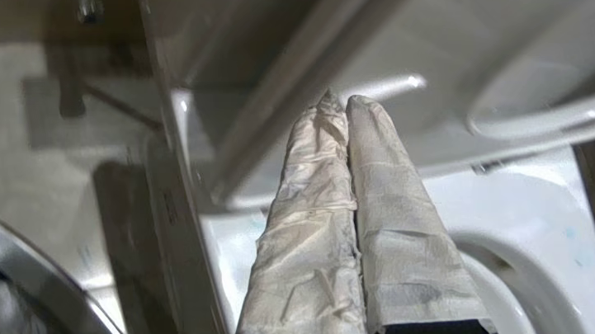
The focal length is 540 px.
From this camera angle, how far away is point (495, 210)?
52.3cm

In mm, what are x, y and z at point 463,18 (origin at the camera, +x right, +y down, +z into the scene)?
(69, -62, 225)

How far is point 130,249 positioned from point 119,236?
2.5 centimetres

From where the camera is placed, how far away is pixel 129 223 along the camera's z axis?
790mm

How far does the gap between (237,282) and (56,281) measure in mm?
186

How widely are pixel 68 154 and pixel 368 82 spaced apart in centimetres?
65.0

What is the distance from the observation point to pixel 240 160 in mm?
319

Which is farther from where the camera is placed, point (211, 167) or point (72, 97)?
point (72, 97)

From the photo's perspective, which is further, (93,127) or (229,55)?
(93,127)

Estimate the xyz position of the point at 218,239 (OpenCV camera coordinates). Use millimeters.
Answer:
(-57, 52, 386)

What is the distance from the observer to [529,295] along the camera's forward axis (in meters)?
0.562

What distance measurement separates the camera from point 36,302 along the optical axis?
18.15 inches

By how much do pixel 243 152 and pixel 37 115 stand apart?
0.592 metres

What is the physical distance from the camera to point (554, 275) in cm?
53.4

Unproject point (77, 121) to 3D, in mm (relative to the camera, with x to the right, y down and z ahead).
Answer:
(-330, -67, 804)

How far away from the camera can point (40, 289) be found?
1.513ft

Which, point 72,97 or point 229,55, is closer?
point 229,55

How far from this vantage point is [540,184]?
55.8 cm

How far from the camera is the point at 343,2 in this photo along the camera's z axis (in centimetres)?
21.5

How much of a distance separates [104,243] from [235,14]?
565mm

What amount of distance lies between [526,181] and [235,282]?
33.0cm
